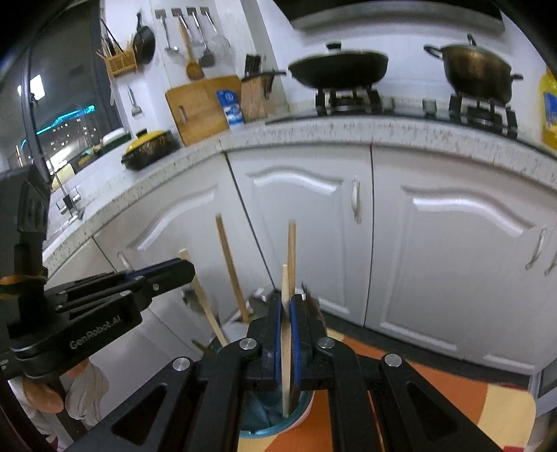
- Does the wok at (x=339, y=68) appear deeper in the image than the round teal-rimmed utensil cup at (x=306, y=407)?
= Yes
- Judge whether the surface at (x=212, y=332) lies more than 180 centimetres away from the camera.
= No
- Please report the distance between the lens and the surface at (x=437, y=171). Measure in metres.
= 0.293
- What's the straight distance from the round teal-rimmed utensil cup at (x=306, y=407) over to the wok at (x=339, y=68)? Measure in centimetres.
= 68.5
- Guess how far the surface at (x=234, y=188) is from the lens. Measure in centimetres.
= 69.7
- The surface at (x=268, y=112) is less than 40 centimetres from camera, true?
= No
